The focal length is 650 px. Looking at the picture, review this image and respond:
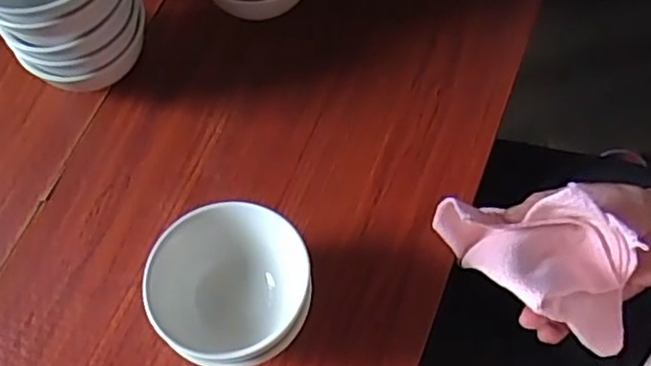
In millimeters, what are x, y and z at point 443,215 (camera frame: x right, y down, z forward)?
(79, 22, 451)

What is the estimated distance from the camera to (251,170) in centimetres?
47.7

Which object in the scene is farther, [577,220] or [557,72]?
[557,72]

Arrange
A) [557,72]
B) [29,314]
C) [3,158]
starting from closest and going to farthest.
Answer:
[29,314], [3,158], [557,72]

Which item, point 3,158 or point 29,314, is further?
point 3,158

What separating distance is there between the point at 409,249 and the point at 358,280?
43mm

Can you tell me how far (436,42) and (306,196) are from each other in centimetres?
17.4

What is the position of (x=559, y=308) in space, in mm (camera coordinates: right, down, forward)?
(140, 76, 406)

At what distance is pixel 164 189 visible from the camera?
474 millimetres

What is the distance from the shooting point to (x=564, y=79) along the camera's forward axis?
1136 mm

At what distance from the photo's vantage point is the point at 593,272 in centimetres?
46.4

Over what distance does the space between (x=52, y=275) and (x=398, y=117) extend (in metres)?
0.282

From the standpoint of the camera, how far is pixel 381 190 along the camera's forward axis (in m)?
0.480

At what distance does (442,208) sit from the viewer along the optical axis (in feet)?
1.478

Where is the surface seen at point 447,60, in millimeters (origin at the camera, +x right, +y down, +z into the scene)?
(96, -98, 528)

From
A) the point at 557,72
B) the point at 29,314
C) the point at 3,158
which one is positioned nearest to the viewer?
the point at 29,314

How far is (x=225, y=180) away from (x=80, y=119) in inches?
4.85

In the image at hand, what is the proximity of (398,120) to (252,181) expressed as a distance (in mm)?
124

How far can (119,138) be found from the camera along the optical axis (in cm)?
48.2

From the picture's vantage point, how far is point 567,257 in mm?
457

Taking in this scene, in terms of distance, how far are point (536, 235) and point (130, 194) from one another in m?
0.285

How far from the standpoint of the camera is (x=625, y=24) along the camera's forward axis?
44.79 inches
